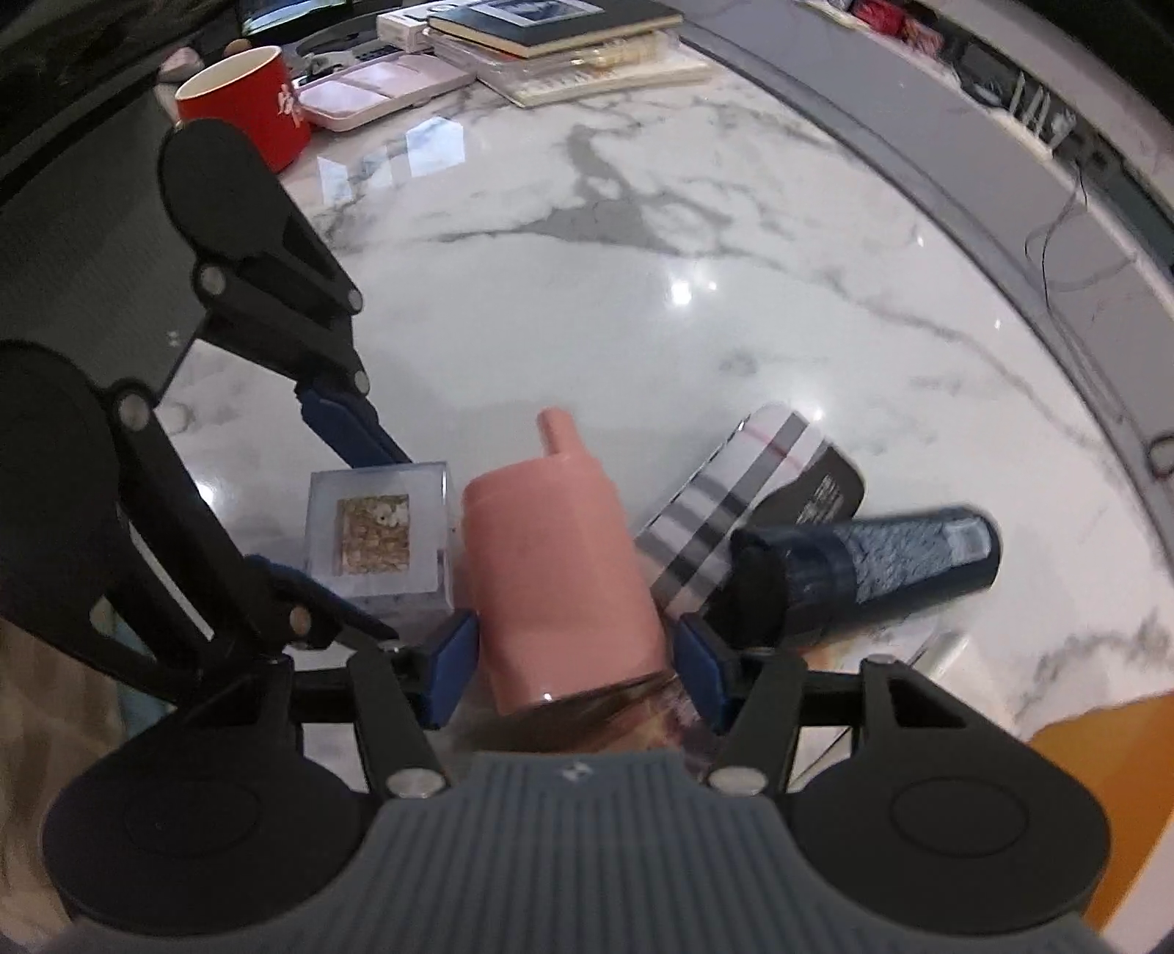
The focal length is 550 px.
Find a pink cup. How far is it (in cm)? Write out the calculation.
Position in the image: (560, 591)
Edges: (471, 582), (627, 533)
Span in pixels = sqrt((627 - 471)^2 + (582 - 533)^2) = 164 px
Actual span: about 4.7 cm
Distance from the camera = focal length * actual span / span in pixels = 550 * 4.7 / 164 = 15.8 cm
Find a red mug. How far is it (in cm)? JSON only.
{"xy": [246, 91], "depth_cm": 22.7}
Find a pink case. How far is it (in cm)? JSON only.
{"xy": [356, 94], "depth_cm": 33.1}
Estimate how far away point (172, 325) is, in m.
0.088
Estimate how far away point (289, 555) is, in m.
0.197
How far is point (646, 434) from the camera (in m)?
0.232
